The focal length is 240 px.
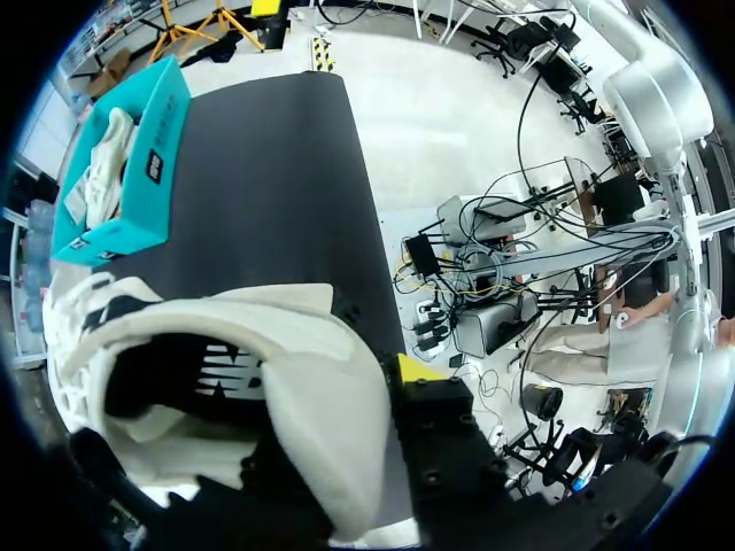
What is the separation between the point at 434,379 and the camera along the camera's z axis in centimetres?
8.8

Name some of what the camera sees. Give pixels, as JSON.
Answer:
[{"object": "shoe", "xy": [173, 380]}]

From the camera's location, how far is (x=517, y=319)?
1014 mm

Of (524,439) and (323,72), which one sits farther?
(524,439)

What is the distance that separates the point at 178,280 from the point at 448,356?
3.892 feet

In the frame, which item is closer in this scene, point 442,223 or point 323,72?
point 323,72

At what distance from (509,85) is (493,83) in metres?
0.363

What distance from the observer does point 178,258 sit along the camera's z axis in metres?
0.341

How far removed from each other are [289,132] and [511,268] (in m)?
1.001

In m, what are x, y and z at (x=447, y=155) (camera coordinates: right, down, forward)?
(0.497, -0.766, 1.426)

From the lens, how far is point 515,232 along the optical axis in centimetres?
112.5

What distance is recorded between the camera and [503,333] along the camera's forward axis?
3.241 ft

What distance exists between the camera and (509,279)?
3.404 ft

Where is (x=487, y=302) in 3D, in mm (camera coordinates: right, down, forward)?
(567, 156, 1093)

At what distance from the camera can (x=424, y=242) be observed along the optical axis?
116.7 cm

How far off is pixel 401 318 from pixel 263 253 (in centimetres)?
86.9

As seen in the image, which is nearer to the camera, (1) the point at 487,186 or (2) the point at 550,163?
(1) the point at 487,186

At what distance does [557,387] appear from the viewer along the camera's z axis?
1166 mm
